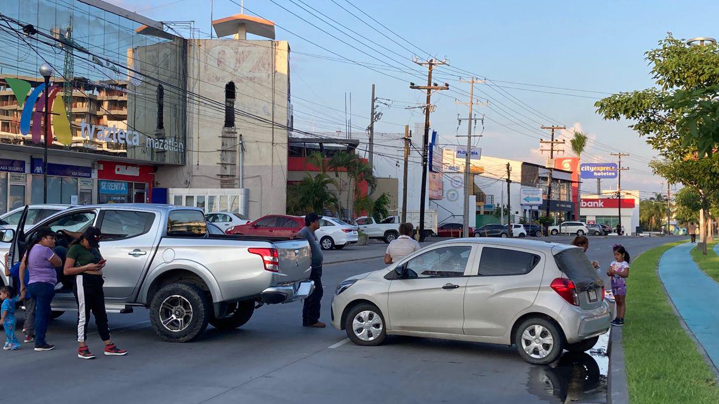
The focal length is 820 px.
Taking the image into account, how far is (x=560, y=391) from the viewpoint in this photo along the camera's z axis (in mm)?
9440

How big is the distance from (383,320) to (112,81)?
3321cm

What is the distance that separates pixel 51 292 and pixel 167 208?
7.51 ft

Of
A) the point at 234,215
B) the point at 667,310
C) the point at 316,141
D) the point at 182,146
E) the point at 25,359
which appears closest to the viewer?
the point at 25,359

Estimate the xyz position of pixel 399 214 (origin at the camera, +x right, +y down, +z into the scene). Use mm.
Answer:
(3354, 1078, 68948)

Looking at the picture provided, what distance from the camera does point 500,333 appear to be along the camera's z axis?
35.9ft

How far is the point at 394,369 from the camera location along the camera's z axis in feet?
33.8

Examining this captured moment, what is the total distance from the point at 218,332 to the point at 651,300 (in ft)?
33.8

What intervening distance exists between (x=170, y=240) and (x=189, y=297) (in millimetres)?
914

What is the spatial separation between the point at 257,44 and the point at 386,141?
98.4 ft

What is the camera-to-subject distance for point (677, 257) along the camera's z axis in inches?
1647

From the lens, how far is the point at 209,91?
5092cm

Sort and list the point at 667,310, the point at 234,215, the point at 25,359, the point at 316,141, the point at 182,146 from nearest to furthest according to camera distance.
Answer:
1. the point at 25,359
2. the point at 667,310
3. the point at 234,215
4. the point at 182,146
5. the point at 316,141

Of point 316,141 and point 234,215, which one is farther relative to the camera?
point 316,141

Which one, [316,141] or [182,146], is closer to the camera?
[182,146]

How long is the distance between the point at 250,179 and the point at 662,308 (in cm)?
3830

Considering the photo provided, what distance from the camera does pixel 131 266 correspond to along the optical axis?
1209cm

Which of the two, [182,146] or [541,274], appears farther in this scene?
[182,146]

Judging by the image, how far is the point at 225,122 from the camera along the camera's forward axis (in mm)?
51694

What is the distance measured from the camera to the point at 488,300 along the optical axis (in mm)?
10968

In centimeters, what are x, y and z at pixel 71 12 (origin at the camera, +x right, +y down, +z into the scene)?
(-1356, -893, 3869)

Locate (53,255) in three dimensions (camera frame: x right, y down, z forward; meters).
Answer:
(-4.03, 0.71, 10.89)

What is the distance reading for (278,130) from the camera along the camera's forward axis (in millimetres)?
52586
